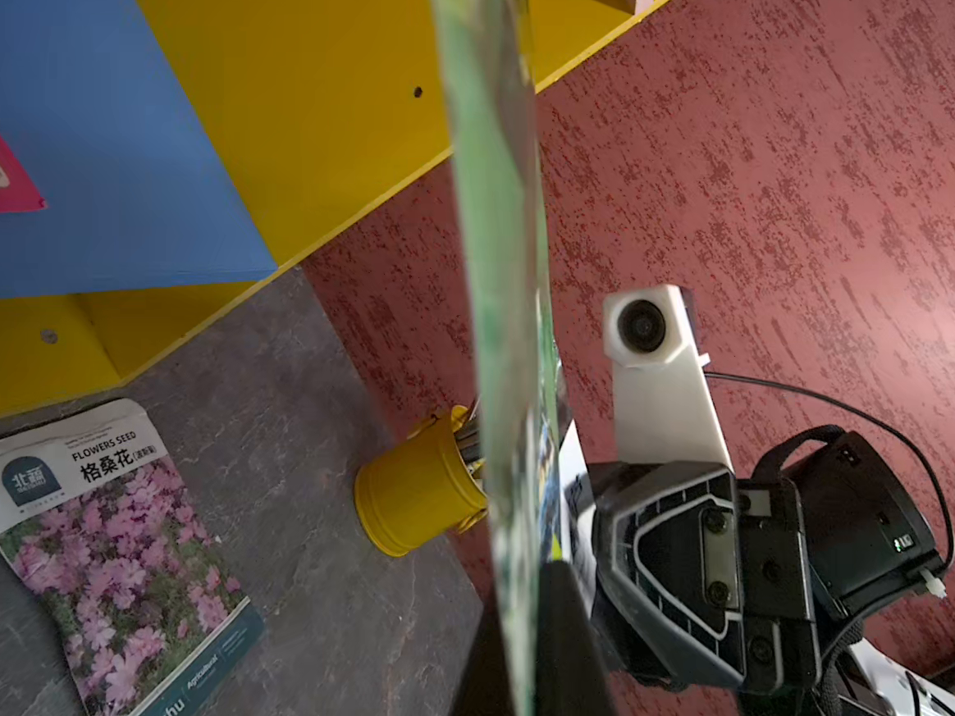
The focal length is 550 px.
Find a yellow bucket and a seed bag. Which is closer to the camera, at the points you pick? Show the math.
Yellow bucket: pixel (416, 492), depth ≈ 50.7 cm
Seed bag: pixel (76, 495), depth ≈ 30.4 cm
Comparison: 30.4 < 50.7
Answer: seed bag
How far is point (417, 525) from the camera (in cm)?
51.4
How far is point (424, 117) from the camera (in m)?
0.324
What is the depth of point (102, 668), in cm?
27.1
